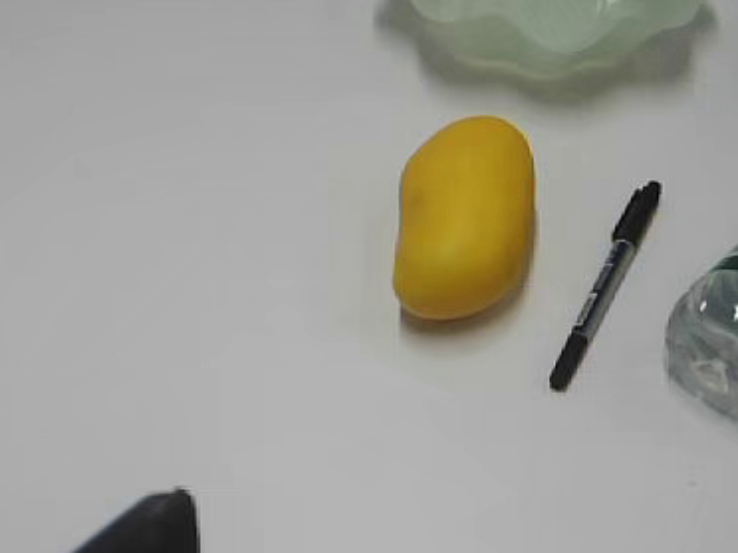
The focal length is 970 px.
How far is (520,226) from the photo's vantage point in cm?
44.0

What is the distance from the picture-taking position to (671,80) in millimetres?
565

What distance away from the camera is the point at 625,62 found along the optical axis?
579 mm

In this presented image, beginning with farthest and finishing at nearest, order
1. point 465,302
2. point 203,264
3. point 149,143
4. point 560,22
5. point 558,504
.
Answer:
point 560,22 > point 149,143 > point 203,264 > point 465,302 > point 558,504

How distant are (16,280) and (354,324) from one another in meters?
0.163

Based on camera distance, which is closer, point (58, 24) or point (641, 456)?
point (641, 456)

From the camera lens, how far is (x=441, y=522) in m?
0.380

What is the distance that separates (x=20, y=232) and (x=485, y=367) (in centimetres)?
24.3

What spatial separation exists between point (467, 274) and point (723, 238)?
147mm

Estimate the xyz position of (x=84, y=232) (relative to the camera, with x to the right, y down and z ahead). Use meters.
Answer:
(-0.141, -0.021, 0.503)

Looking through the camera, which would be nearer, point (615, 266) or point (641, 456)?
point (641, 456)

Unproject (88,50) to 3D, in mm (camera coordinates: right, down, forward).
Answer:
(-167, -135, 612)

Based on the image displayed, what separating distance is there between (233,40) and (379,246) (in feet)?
0.663

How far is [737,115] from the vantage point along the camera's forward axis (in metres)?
0.540

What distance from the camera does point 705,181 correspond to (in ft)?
1.655

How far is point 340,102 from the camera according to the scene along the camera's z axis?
1.859ft

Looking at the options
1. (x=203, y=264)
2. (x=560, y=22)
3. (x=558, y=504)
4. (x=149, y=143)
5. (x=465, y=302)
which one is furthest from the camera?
(x=560, y=22)

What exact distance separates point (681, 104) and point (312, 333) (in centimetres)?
26.0

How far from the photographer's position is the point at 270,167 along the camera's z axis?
53.1 centimetres

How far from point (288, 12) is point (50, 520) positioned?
0.362 metres

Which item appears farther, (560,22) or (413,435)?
(560,22)

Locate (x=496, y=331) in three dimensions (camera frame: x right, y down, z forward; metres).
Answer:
(0.059, 0.025, 0.443)

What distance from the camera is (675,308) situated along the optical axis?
40.7cm
